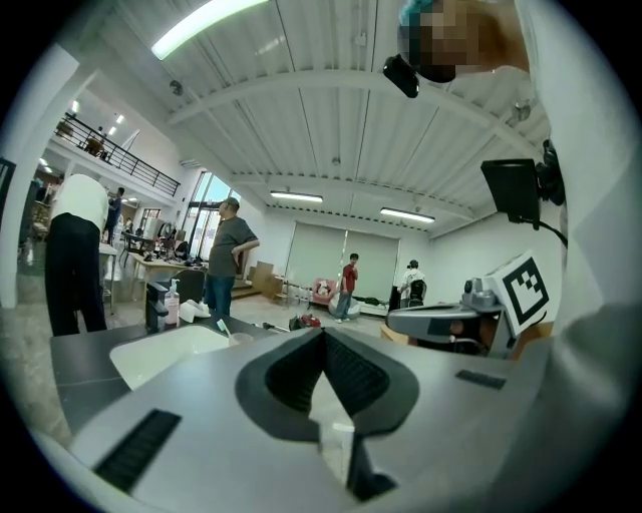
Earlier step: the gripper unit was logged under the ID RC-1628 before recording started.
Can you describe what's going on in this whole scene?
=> A wide fisheye camera looks out over a gray gripper toward a large indoor space with a white, arched ceiling and long lights. Several people are standing around, with cluttered tables on the left and a railed upper level above them. A pale basin set in a dark countertop is in the foreground.
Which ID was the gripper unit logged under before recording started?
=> The gripper unit was logged under the ID RC-1628.
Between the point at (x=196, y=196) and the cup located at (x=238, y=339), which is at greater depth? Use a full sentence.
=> Looking at the point at (x=196, y=196) and the cup located at (x=238, y=339), the one further back is the point at (x=196, y=196).
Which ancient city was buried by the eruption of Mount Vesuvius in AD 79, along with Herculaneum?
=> Pompeii
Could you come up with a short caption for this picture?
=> A gripper's fisheye view of a busy, high-ceilinged workshop.
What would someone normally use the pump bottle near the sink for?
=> A pump bottle like that is normally used to dispense a liquid such as soap or sanitizer.
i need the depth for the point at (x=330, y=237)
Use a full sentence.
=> The depth of the point at (x=330, y=237) is 4.48 meters.
